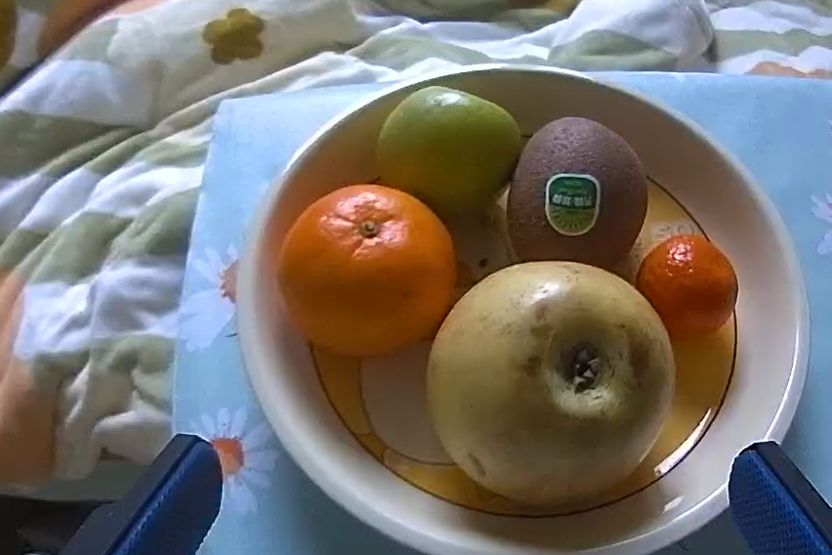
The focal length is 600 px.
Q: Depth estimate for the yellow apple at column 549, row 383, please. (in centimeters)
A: 14.4
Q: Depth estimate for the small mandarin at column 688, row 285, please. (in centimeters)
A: 19.3
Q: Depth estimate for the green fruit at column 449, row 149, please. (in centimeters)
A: 20.7
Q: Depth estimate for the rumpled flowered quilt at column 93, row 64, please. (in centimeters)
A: 51.0
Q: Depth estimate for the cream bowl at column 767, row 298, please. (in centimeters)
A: 20.7
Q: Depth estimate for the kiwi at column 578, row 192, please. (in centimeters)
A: 19.6
